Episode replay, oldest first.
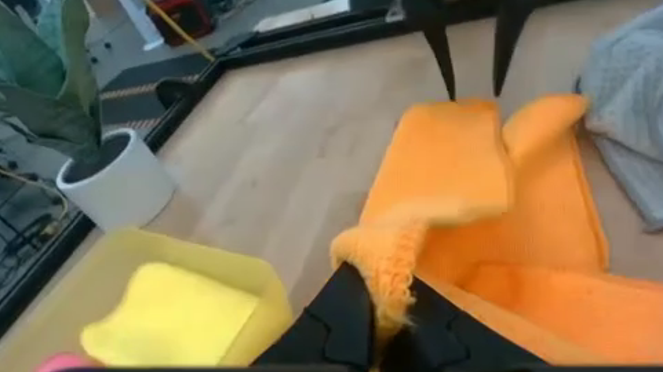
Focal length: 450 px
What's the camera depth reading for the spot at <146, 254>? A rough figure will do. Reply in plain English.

14 in.

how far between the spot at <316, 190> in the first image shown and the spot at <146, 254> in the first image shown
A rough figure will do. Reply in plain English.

Straight line: 6 in.

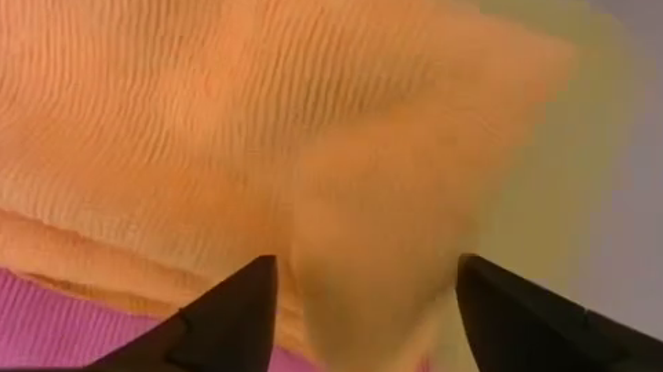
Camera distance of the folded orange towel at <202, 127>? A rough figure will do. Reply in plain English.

Maybe 5 in.

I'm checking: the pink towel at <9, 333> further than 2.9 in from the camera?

Yep

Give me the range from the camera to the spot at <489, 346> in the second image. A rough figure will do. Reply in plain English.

It's roughly 3 in from the lens.

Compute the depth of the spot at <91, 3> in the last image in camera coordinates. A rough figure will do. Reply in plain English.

Roughly 5 in.

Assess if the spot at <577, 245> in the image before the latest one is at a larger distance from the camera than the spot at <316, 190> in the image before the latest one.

Nope

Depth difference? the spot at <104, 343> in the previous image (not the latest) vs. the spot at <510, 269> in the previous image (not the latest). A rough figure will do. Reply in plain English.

Roughly 2 in.

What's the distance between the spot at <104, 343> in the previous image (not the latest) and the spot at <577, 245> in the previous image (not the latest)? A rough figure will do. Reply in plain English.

Roughly 12 in in a straight line.

